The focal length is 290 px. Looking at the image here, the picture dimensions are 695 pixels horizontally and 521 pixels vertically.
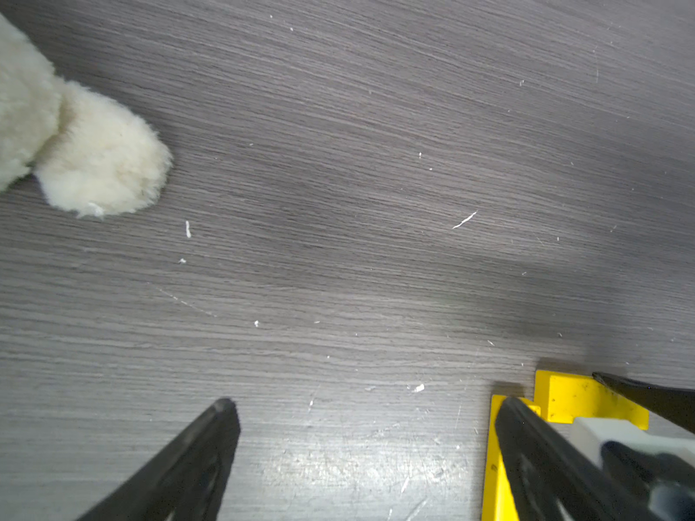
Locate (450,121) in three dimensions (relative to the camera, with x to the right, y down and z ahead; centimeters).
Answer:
(7.9, -10.0, 21.8)

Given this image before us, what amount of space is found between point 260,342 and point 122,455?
88 mm

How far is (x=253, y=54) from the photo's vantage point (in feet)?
0.641

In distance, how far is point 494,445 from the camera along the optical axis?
0.199m

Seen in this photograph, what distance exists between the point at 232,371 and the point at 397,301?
11.1 centimetres

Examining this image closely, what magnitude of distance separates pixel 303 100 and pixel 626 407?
30.8 cm

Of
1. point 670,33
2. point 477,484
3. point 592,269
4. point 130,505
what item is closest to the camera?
point 130,505

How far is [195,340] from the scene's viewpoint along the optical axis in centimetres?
17.7

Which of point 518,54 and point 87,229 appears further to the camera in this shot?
point 518,54

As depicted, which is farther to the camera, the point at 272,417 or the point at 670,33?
the point at 670,33

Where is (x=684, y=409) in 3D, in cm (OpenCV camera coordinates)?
(17.5, 7.3, 14.5)

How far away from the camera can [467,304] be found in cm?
20.8

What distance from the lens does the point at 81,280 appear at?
0.169 m

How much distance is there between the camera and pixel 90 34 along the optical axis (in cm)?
17.9

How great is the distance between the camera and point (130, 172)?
159 millimetres

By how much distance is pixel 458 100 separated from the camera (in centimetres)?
22.1

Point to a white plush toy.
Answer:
[4,112]

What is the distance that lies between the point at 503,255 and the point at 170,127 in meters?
0.242
